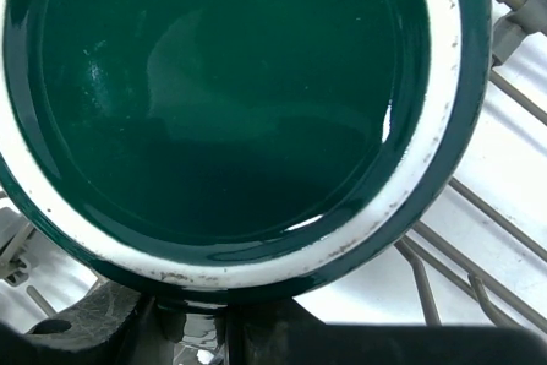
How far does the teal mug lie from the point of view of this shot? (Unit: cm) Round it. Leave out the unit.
9
